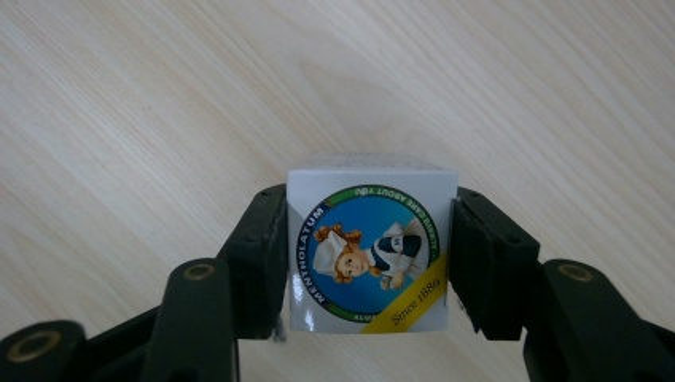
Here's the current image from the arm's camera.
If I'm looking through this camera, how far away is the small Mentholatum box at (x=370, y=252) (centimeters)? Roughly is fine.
about 8 centimeters

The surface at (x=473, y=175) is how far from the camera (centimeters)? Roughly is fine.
about 21 centimeters

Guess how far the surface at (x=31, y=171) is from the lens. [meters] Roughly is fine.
about 0.18 meters

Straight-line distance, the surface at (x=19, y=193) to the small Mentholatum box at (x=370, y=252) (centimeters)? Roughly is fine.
about 21 centimeters

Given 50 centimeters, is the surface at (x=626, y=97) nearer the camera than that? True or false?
true

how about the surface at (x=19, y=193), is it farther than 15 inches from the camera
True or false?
false

